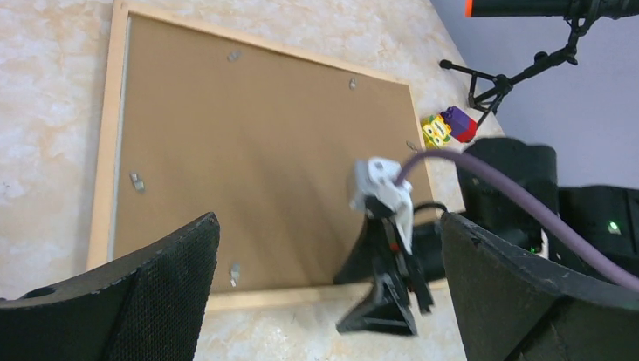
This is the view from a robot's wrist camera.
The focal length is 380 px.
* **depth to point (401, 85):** 640 mm
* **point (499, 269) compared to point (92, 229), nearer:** point (499, 269)
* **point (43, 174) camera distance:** 338 mm
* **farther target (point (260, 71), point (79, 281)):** point (260, 71)
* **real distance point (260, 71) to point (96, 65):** 187 mm
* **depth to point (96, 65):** 395 mm
